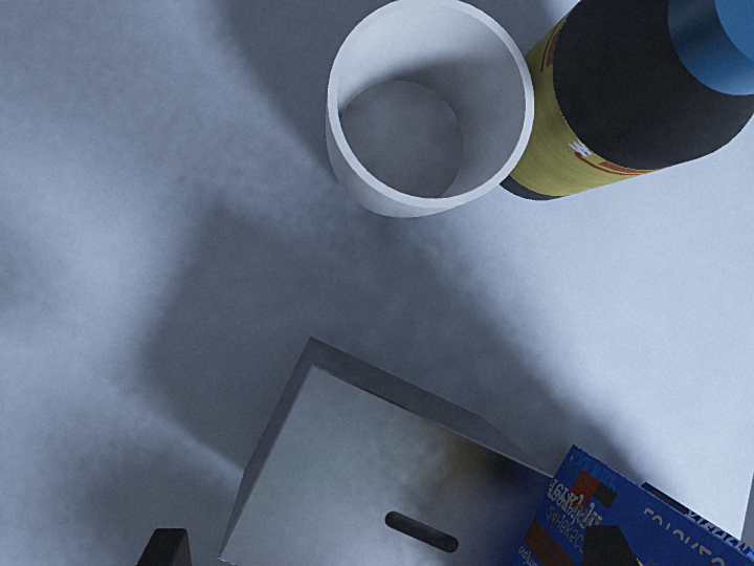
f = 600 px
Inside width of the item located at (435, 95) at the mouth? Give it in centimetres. 4.9
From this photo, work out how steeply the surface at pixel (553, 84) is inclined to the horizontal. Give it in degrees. 89
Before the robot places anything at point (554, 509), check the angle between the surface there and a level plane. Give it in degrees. 90
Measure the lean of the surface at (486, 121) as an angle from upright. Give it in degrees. 3
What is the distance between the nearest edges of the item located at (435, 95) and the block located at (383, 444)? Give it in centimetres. 4.6
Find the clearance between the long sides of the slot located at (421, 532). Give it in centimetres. 0.4
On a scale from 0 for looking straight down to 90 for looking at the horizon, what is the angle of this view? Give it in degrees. 7
